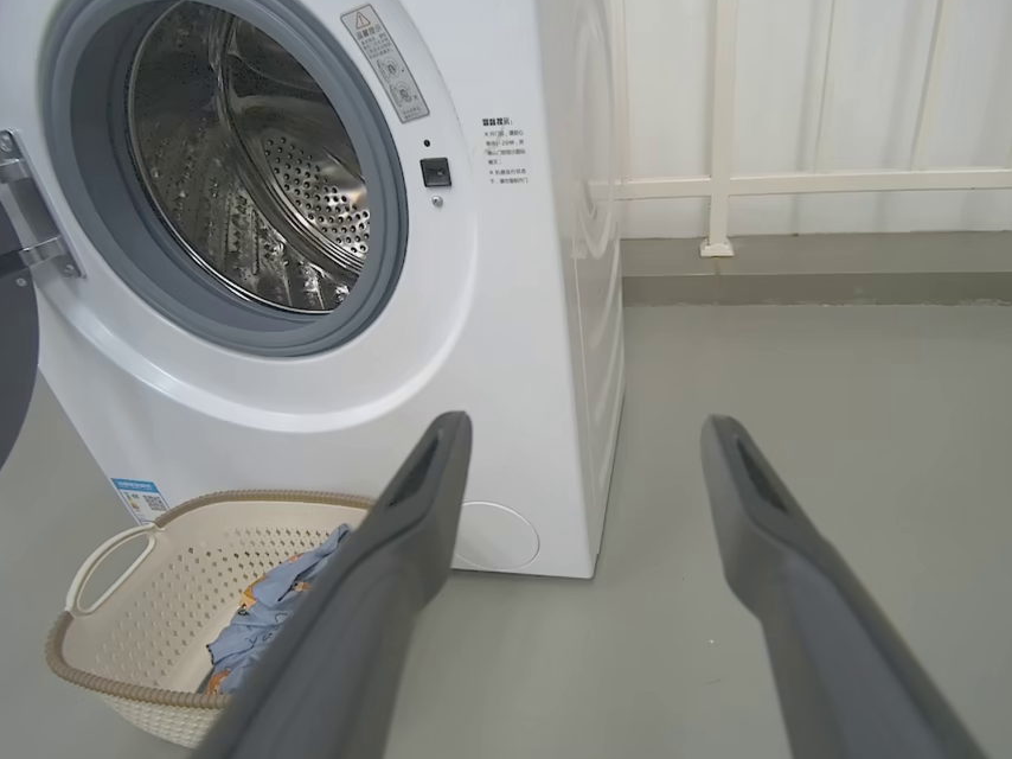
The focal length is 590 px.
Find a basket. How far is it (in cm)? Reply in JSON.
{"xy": [128, 639], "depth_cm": 54.3}
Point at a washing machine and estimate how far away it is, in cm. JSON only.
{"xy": [213, 138], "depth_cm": 67.9}
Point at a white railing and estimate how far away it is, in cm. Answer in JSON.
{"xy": [772, 185], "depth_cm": 115.0}
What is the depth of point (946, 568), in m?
0.601
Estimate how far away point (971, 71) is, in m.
1.044
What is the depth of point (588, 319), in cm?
54.4
